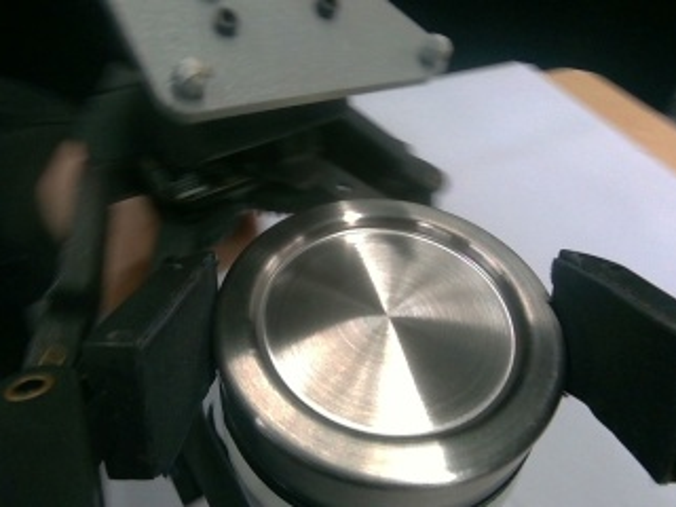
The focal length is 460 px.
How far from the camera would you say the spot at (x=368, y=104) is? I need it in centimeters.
Depth: 49.8 cm.
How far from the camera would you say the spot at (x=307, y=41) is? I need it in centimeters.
Depth: 11.6 cm.
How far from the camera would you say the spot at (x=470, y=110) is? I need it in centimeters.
Depth: 49.4 cm.
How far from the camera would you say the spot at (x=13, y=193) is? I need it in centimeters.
Depth: 22.2 cm.
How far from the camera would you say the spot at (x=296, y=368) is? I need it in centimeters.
Depth: 8.1 cm.
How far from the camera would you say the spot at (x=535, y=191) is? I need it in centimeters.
Depth: 40.7 cm.
